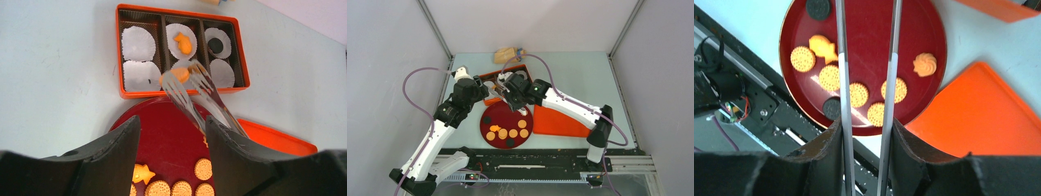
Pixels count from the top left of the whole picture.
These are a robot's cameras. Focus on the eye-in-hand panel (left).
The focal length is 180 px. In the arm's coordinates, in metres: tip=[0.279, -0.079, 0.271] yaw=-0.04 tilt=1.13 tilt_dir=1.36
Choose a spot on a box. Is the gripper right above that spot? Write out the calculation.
Box: at (139, 95)
Spot straight below the gripper: (133, 131)
Gap right in the picture ≈ 0.002 m
Gap up in the picture ≈ 0.071 m
Picture right, in the arm's axes = (cos(yaw), sin(yaw)) = (cos(-0.04), sin(-0.04)) = (0.999, -0.040)
Picture up, in the arm's axes = (-sin(yaw), cos(yaw)) = (0.040, 0.999)
Move = gap right · picture right + gap up · picture up = 0.002 · (0.999, -0.040) + 0.071 · (0.040, 0.999) = (0.005, 0.071) m
New position = tip + move = (0.279, -0.079) + (0.005, 0.071) = (0.284, -0.008) m
Length of the move = √(0.005² + 0.071²) = 0.071 m
Lined up (within 0.02 m)? 0.071 ≥ 0.02, so no
